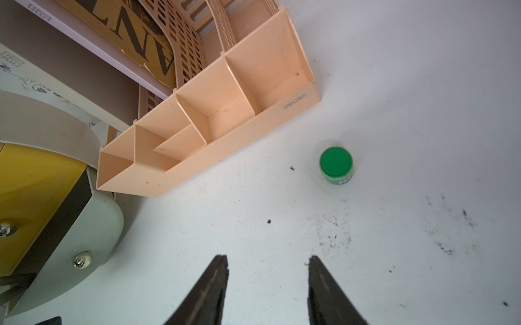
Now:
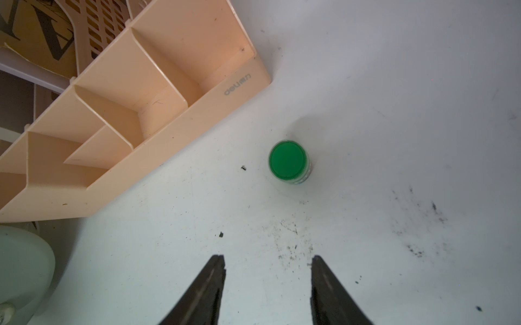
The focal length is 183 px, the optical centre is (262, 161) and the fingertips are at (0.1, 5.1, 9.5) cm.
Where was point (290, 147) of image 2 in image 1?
[339, 152]
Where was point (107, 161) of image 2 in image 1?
[181, 152]
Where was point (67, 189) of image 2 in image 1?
[154, 170]
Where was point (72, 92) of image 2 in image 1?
[174, 98]
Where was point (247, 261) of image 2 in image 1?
[291, 245]
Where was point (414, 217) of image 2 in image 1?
[446, 220]
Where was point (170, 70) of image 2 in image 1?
[244, 87]
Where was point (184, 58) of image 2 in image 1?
[253, 79]
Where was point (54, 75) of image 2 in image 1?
[164, 86]
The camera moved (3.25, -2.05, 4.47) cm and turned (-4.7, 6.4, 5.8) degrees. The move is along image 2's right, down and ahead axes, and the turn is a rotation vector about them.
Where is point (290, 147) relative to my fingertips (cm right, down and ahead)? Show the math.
In image 1: (339, 152)
Lens distortion: small
Corrected for the turn = (339, 152) rotated by (4.7, -6.4, -5.8) degrees = (315, 131)
Shift in x = 315 − 290 = 25 px
Pixels from centre = 315 − 262 = 53 px
Depth = (focal length × move right − pixels from centre × move ahead) / shift = (183 × 3.25 − 53 × 4.47) / 25 = (594.75 − 236.91) / 25 = 357.84 / 25 = 14.3 cm
Right of the camera = (x − centre x) × depth / focal length = (290 − 262) × 14.3 / 183 = 2.2 cm
Down from the camera = (y − centre y) × depth / focal length = (147 − 161) × 14.3 / 183 = -1.1 cm
From the fingertips = (right, down, depth) − fingertips = (2.2, -1.1, 14.3) − (0.1, 5.1, 9.5) = (2.1, -6.2, 4.8) cm
Between the fingers? no
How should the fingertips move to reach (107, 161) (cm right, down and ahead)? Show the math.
In image 1: (181, 152)
Lens distortion: small
Corrected for the turn = (181, 152) rotated by (4.7, -6.4, -5.8) degrees = (153, 146)
Shift in x = 153 − 107 = 46 px
Pixels from centre = 153 − 262 = -109 px
Depth = (focal length × move right − pixels from centre × move ahead) / shift = (183 × 3.25 − (-109) × 4.47) / 46 = (594.75 − (-487.23)) / 46 = 1081.98 / 46 = 23.5 cm
Right of the camera = (x − centre x) × depth / focal length = (107 − 262) × 23.5 / 183 = -19.9 cm
Down from the camera = (y − centre y) × depth / focal length = (161 − 161) × 23.5 / 183 = 0.0 cm
From the fingertips = (right, down, depth) − fingertips = (-19.9, 0.0, 23.5) − (0.1, 5.1, 9.5) = (-20.0, -5.1, 14.0) cm
Between the fingers? no
